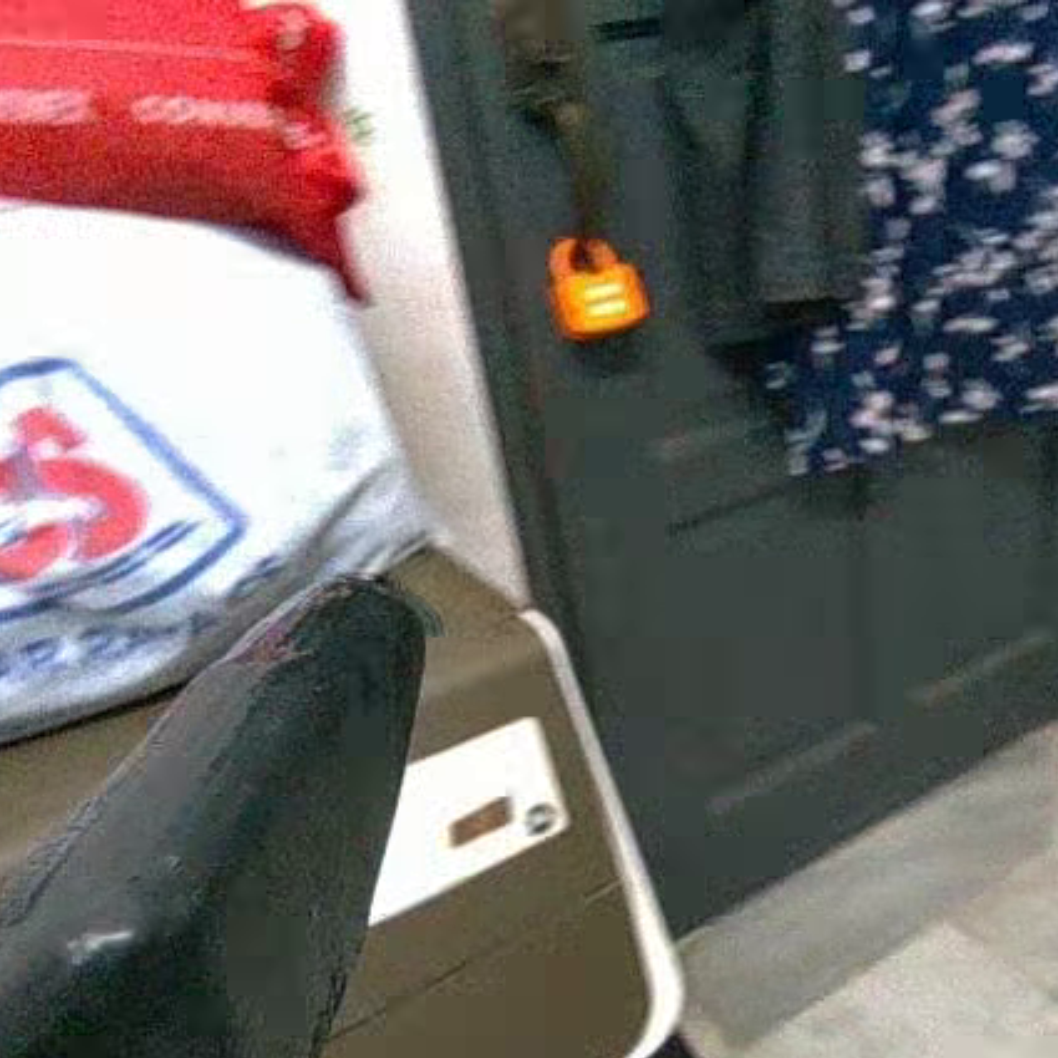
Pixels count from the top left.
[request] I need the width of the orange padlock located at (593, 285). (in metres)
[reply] 0.076
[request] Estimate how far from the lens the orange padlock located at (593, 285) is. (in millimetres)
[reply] 804
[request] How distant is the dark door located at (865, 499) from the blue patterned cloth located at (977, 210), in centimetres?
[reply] 29.5
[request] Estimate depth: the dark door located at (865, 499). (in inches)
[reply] 41.4
